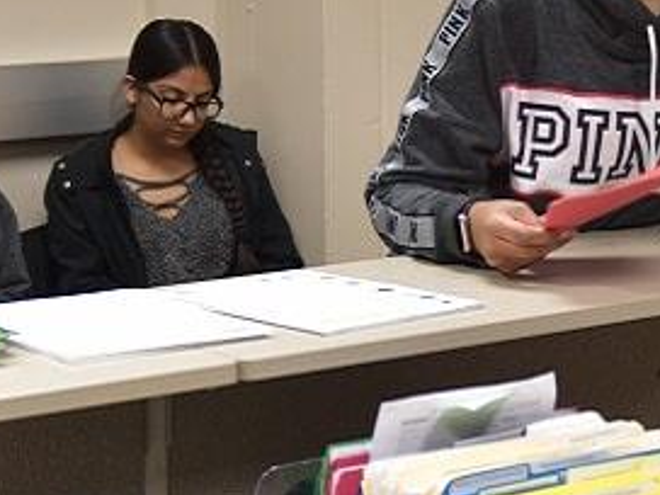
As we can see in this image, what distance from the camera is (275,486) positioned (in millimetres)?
2087

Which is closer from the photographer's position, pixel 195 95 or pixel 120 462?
pixel 120 462

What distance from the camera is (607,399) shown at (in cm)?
250

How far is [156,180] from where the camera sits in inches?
175

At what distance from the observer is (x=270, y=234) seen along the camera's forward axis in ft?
14.7

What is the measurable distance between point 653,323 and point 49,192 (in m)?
2.13

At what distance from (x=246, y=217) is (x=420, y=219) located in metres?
2.04

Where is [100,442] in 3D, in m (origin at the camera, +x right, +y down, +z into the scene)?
(-0.22, 0.18, 2.17)

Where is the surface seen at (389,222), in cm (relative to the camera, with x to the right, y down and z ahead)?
(7, -3, 251)

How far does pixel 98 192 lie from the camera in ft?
14.4

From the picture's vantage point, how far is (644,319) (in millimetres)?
2438

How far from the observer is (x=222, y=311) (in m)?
2.24

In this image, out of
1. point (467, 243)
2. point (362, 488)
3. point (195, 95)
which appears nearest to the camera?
point (362, 488)

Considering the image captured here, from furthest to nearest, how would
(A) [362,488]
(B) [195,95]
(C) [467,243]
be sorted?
(B) [195,95] → (C) [467,243] → (A) [362,488]

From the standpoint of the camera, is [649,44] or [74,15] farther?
[74,15]

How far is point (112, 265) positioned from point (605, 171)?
1.99 metres

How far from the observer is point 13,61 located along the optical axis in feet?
15.4

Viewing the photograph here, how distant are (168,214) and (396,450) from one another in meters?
2.46

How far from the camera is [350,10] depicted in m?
4.64

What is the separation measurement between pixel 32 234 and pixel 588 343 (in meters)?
2.27

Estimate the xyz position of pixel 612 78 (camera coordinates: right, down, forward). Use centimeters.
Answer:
(32, -19, 253)

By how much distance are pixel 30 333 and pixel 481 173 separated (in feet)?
2.02
